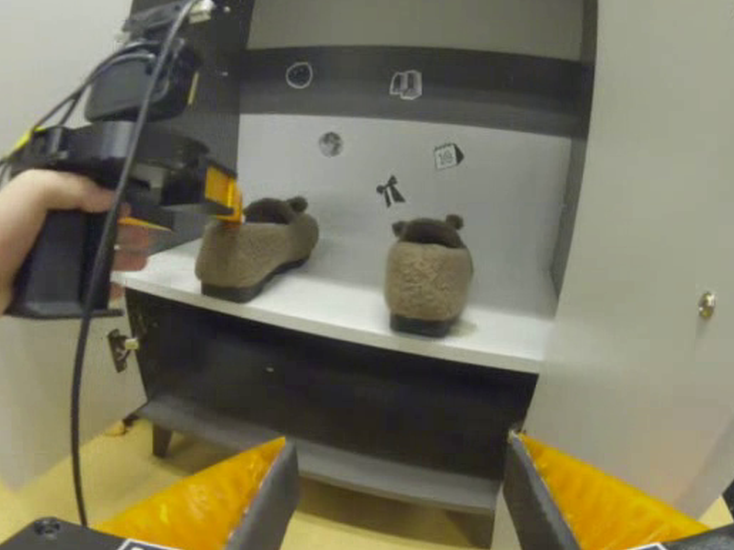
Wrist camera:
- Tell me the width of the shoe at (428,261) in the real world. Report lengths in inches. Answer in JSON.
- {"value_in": 2.8}
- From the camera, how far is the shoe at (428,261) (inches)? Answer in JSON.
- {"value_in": 14.8}
